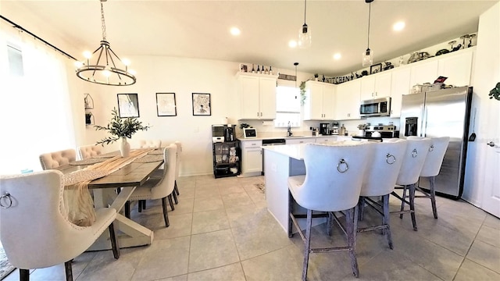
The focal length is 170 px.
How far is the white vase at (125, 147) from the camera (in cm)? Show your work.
Endpoints: (125, 137), (125, 157)
Actual size: about 26.3 cm
Size in pixels = 157 - 137 = 20 px
Distance from the camera = focal length * actual size / size in pixels = 170 * 26.3 / 20 = 223.6 cm
